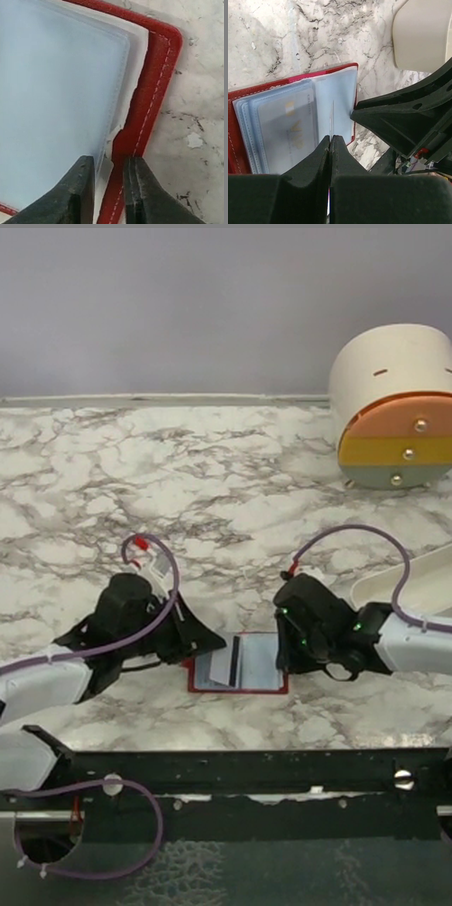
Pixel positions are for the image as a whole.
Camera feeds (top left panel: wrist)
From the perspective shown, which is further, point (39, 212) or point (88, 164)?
point (88, 164)

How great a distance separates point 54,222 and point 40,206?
0.01 metres

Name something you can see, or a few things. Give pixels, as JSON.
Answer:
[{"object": "clear sleeve", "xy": [41, 97]}]

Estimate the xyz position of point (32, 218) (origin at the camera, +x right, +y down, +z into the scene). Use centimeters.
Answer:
(-1.8, 2.4, 8.7)

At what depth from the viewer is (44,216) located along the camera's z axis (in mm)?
89

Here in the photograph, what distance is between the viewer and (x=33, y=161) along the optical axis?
0.16 metres

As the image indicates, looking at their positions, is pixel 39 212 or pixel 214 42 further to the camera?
pixel 214 42

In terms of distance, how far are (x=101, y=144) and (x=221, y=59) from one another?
0.05 meters

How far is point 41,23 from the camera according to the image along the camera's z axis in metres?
0.14

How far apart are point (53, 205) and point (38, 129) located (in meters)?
0.06

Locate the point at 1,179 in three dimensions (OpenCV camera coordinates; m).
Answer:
(-0.047, 0.029, 0.170)

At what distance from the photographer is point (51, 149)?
15.7cm

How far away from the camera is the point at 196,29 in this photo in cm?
13.0

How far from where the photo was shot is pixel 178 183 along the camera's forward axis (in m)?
0.15

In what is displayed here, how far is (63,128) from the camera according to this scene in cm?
15.2

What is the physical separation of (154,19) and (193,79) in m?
0.03

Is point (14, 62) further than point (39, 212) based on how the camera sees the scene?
Yes

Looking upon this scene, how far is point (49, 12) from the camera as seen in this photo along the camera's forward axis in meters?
0.14
